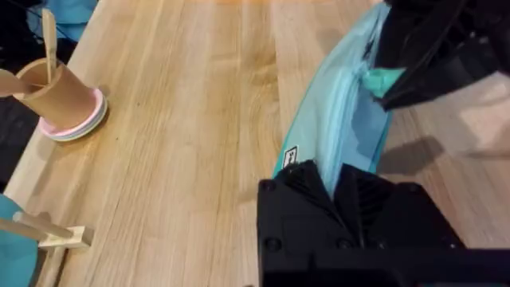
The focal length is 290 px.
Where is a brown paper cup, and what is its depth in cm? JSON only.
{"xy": [62, 102], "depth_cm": 31.4}
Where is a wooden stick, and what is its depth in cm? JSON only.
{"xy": [34, 222], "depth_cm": 23.3}
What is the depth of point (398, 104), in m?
0.169
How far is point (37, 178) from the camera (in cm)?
32.8
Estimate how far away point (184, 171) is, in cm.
30.1
